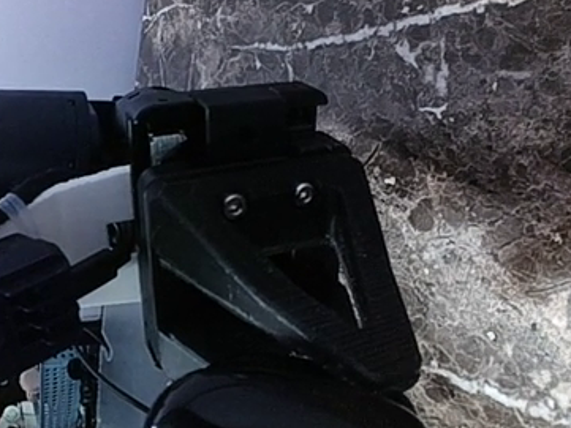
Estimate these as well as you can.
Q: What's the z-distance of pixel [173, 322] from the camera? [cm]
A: 16 cm
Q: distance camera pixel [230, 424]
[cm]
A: 8 cm
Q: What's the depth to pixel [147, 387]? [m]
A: 0.61 m
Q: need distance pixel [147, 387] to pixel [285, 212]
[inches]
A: 21 in
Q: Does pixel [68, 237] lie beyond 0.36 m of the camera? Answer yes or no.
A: no
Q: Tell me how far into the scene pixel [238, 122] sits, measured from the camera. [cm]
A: 16 cm
